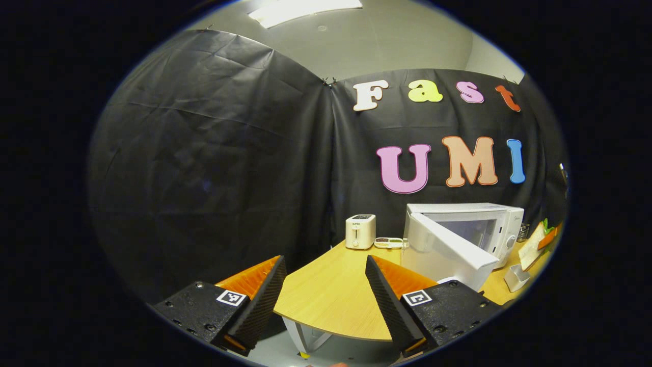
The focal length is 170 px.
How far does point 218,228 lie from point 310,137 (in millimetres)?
671

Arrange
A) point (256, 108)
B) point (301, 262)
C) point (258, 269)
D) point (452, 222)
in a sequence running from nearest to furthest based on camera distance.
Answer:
point (258, 269) < point (452, 222) < point (256, 108) < point (301, 262)

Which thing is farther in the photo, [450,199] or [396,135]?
[396,135]

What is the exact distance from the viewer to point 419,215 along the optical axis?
0.36m

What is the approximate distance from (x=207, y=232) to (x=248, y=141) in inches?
15.98

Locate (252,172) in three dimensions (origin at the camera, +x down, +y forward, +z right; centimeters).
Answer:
(-6.1, 57.6, -27.5)

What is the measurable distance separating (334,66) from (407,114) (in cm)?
95.8

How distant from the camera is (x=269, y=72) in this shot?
2.012 feet

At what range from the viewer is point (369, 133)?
0.94 meters

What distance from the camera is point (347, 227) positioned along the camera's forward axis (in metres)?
0.72

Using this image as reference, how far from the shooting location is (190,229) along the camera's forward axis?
14.33 inches

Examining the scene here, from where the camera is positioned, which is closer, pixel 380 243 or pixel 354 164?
pixel 380 243

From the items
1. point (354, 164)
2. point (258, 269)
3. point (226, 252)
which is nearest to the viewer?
point (258, 269)

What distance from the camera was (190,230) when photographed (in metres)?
0.36

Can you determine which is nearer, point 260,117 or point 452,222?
point 452,222

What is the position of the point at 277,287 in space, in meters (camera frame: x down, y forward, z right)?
(0.093, 0.104, -0.038)

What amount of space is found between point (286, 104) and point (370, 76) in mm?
797

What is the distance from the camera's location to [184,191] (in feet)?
1.19

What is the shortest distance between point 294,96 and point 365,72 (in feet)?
2.59

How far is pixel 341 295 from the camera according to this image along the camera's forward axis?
1.113ft

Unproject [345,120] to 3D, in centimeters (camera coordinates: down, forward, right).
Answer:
(-51.5, 103.7, 14.2)

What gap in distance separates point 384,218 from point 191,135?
1003mm

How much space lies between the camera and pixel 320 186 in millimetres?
911
